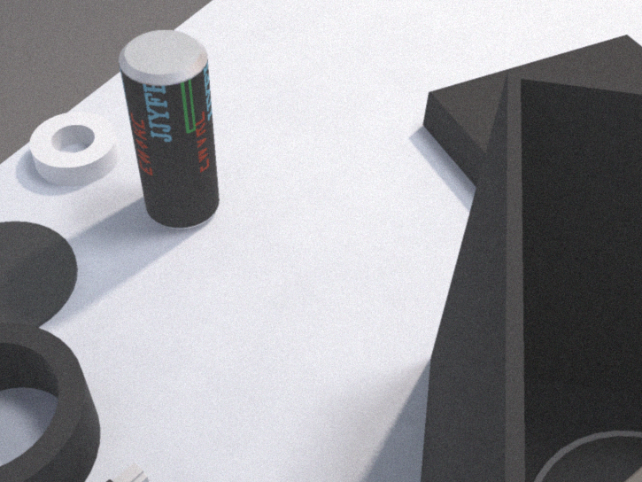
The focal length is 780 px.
- Give the 3D distance separating the can at (172,126) and the surface at (532,325).
A: 20.7 in
B: 9.6 in
- B
- Depth reading at the surface at (24,131)?
A: 177.2 in
B: 64.3 in
C: 106.8 in
- B
- What's the distance from my viewpoint to the surface at (514,399)?
A: 8.7 in
B: 5.5 in
- A
- Hey, which is nearer the camera, the surface at (149,58) or the surface at (405,260)?
A: the surface at (149,58)
B: the surface at (405,260)
- A
- What's the spatial distance between the surface at (405,260) and the surface at (514,399)?
A: 1.7 in
B: 6.5 in
C: 3.3 in
D: 12.6 in
- D
- Between the surface at (483,346) and the can at (172,126), which is at greater depth?
A: the can at (172,126)
B: the surface at (483,346)
- A
- How far away does the surface at (532,325) sit from the point where this was shot?
A: 9.7 in
B: 55.3 in
C: 17.3 in
D: 31.0 in
- C
